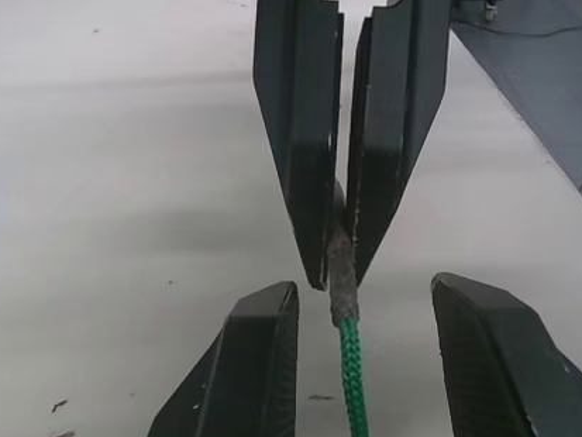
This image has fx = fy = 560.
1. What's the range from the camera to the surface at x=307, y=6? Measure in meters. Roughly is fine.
Approx. 0.10m
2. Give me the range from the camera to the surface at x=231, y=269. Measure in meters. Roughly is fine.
Approx. 0.17m
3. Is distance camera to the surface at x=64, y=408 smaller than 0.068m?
Nope
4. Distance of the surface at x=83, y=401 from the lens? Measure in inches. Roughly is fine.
Approx. 5in
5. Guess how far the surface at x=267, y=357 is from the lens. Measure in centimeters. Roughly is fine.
Approx. 7cm
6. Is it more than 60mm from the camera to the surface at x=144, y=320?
Yep
